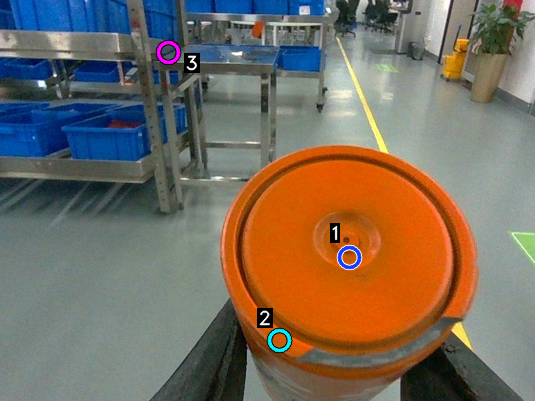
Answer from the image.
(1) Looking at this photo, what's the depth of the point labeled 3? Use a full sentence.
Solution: The point labeled 3 is at a depth of 202.0 centimetres.
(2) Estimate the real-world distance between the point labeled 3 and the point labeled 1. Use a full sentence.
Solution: The distance of the point labeled 3 from the point labeled 1 is about 216.7 centimetres.
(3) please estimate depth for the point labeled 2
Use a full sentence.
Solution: Judging by eye, the point labeled 2 is 6.1 centimetres from the camera.
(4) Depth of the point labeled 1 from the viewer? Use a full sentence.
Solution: The point labeled 1 lies at roughly 6.5 centimetres from the camera.
